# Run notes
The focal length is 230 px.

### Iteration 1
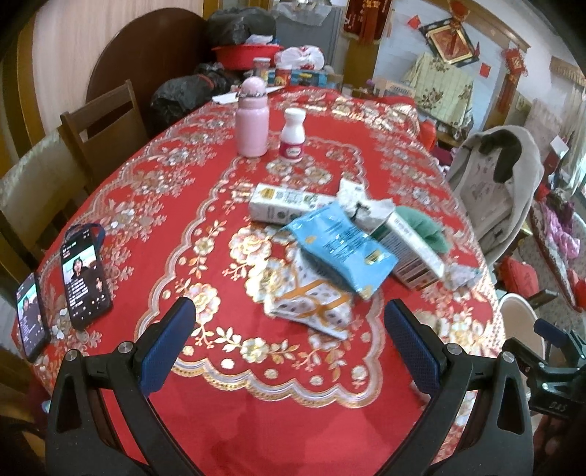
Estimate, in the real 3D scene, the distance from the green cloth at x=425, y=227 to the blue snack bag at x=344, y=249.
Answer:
Roughly 141 millimetres.

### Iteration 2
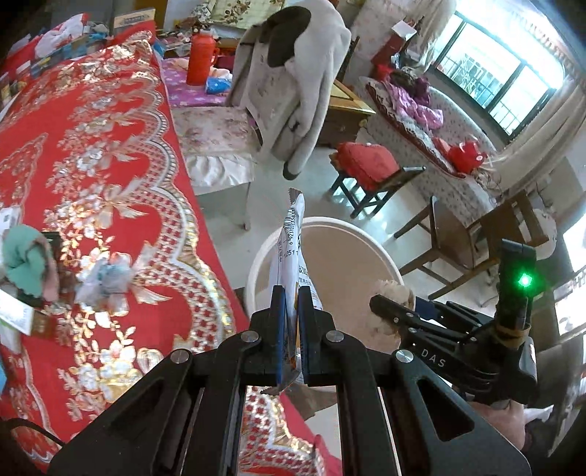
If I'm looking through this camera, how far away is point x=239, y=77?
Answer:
I'd estimate 778 millimetres.
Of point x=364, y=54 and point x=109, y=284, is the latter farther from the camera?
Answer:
no
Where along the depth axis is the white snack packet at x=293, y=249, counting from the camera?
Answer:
Roughly 126 millimetres.

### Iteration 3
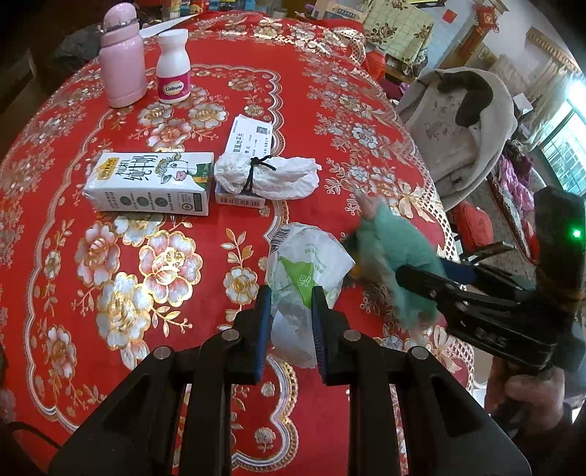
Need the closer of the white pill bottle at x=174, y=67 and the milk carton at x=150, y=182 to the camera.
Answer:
The milk carton, it seems.

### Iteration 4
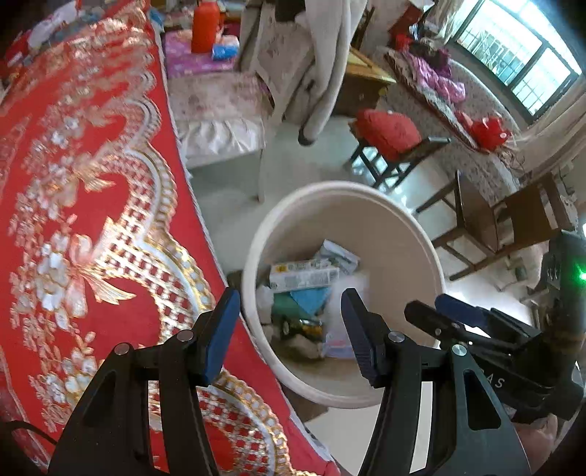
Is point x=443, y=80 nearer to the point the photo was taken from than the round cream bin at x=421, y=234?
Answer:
no
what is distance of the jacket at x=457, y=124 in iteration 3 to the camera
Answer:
The jacket at x=457, y=124 in iteration 3 sits about 508 millimetres away.
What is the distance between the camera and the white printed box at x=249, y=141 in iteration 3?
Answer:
Looks like 215 millimetres.
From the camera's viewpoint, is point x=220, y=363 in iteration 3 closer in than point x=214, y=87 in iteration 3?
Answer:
yes
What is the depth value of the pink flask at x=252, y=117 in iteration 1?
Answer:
Roughly 380 millimetres.
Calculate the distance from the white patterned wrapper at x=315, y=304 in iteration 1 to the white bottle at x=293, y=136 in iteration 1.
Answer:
It's about 327 millimetres.
